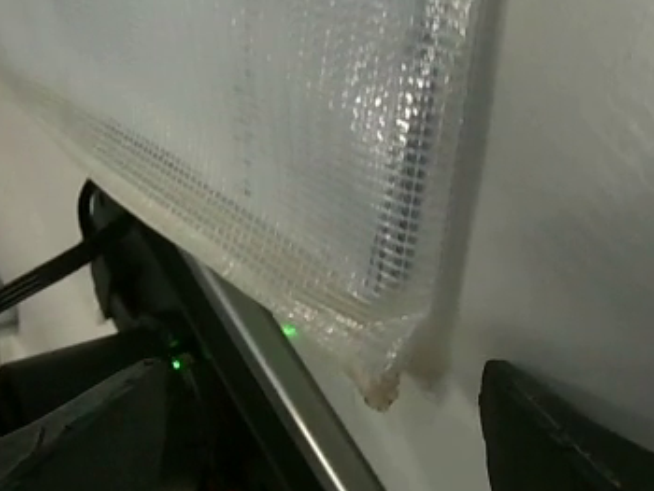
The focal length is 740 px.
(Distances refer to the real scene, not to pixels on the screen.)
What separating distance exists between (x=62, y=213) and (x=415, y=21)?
299 millimetres

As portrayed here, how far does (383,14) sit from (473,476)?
10.1cm

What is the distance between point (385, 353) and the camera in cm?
16.1

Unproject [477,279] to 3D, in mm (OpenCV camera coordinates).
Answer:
(30, 7, 147)

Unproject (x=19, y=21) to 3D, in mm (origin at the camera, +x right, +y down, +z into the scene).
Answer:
(-142, -103, 347)

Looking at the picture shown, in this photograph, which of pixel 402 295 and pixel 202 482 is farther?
pixel 202 482

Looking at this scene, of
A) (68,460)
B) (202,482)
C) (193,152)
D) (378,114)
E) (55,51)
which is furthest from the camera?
(55,51)

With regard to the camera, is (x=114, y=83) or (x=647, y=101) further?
(x=114, y=83)

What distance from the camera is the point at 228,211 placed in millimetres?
204

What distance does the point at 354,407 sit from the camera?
198 millimetres

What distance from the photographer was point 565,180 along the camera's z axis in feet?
0.408

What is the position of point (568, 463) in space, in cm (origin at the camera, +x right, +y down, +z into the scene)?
(2.9, 2.7, 8.7)

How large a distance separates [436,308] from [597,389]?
0.042 m

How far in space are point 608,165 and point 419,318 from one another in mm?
57

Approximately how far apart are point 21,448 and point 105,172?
0.611 feet

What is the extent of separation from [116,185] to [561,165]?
17.7cm

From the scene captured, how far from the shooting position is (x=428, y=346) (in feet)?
0.540

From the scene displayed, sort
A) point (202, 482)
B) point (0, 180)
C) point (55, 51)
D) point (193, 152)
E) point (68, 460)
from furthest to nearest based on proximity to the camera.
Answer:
point (0, 180), point (55, 51), point (202, 482), point (193, 152), point (68, 460)

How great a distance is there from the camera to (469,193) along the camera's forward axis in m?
0.144

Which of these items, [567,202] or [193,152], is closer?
[567,202]

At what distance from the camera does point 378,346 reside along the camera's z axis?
0.162 meters

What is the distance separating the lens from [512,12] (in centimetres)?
12.7

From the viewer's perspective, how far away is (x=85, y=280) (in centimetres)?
40.0
